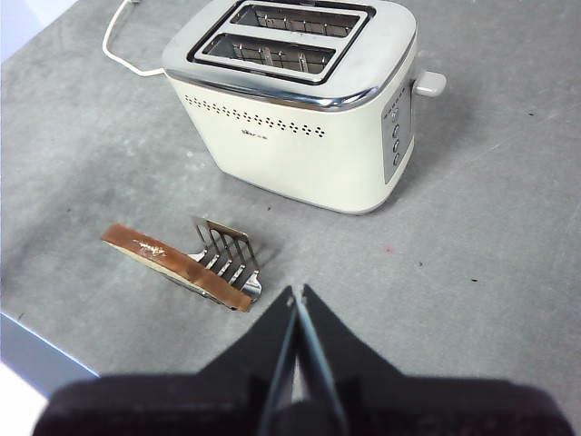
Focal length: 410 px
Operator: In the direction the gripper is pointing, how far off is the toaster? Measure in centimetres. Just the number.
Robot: 25.9
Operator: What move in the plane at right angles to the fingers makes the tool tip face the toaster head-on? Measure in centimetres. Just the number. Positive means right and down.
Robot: (-0.2, -4.5)
